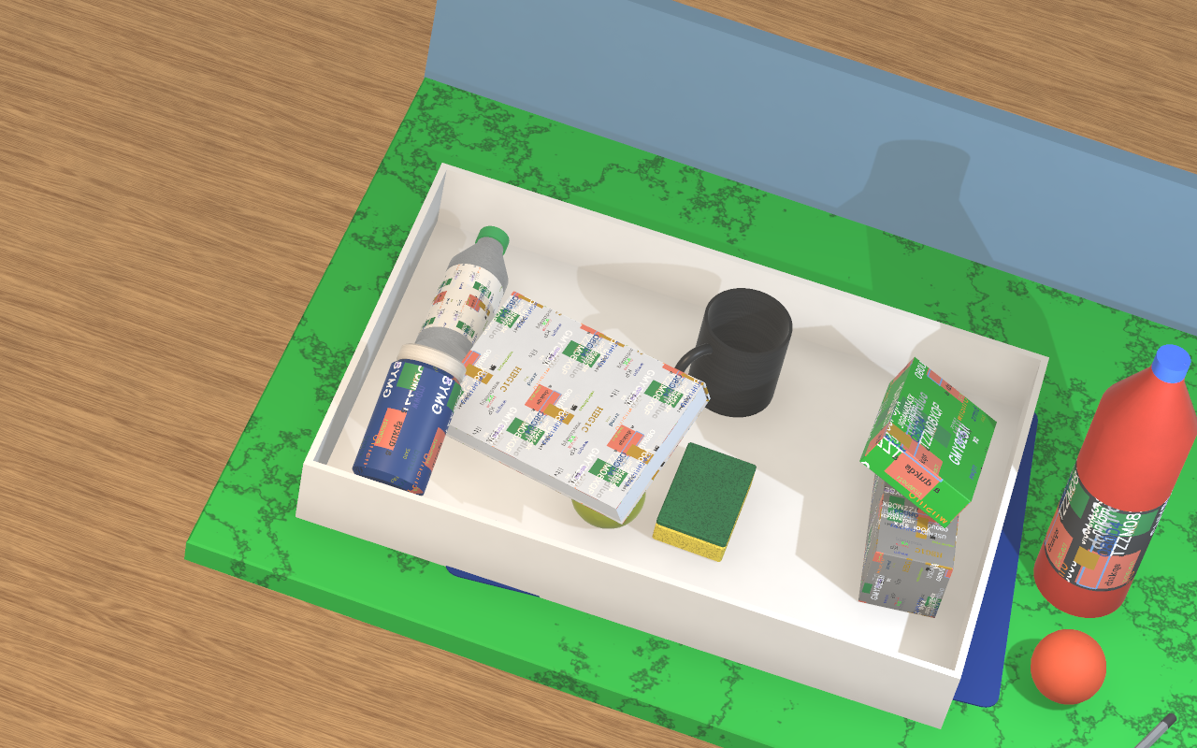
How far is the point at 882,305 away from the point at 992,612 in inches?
12.61

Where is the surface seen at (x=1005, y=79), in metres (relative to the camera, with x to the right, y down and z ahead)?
(0.544, -0.394, 4.832)

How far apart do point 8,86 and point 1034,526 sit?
1.727 metres

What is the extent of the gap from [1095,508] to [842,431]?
29.7cm

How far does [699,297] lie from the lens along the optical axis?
3443 millimetres

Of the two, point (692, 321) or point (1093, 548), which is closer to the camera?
point (1093, 548)

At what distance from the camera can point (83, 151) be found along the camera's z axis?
448.2 cm

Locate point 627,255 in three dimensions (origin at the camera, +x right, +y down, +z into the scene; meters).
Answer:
(0.027, -0.112, 3.430)

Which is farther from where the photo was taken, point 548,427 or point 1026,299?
point 1026,299

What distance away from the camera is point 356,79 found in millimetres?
4638

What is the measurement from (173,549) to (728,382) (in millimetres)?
996

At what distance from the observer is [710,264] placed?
340.7 centimetres

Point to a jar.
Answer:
(411, 419)

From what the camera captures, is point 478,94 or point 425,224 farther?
point 478,94

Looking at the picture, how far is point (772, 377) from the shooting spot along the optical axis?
10.964 feet

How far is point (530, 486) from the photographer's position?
3.272m

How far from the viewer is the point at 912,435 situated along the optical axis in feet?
10.495

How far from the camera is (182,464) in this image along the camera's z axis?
4.183 meters

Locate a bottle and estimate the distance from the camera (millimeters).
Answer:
(1118, 488), 3143 millimeters
